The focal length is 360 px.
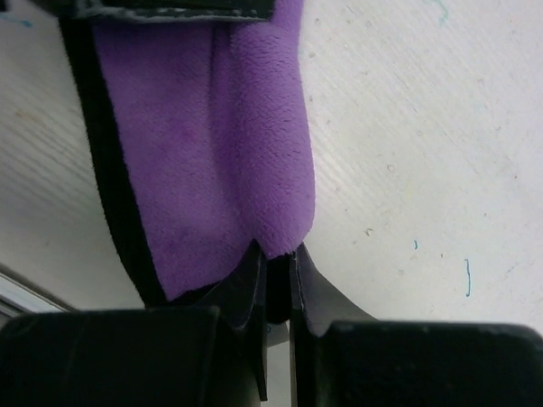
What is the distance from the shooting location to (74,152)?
152 mm

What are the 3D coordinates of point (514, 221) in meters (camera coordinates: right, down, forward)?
(0.149, 0.011, 0.211)

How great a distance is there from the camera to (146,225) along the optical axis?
0.505 ft

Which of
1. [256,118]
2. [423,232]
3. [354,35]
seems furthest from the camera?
[423,232]

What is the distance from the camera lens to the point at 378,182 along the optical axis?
18.7cm

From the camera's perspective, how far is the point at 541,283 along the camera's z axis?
0.22 meters

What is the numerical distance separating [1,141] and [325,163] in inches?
5.51

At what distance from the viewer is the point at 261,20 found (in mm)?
140

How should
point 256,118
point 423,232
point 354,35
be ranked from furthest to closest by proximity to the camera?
point 423,232 > point 354,35 > point 256,118

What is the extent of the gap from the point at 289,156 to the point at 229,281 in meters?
0.06

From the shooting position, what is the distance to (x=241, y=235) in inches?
5.87

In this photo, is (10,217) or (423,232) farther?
(423,232)

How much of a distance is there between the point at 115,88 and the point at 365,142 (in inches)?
4.67

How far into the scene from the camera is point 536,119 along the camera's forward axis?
205 millimetres

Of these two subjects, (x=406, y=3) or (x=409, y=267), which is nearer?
(x=406, y=3)

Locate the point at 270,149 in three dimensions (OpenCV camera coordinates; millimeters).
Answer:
(0, -21, 137)

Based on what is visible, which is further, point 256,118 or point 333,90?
point 333,90

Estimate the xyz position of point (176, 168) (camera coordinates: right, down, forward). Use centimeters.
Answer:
(-4.0, -1.5, 15.0)

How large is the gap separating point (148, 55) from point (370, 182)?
0.12 metres

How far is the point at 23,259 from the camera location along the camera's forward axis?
0.15 meters

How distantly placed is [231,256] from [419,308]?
0.402ft

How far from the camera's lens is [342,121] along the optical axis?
0.18 m

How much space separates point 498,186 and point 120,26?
0.21m
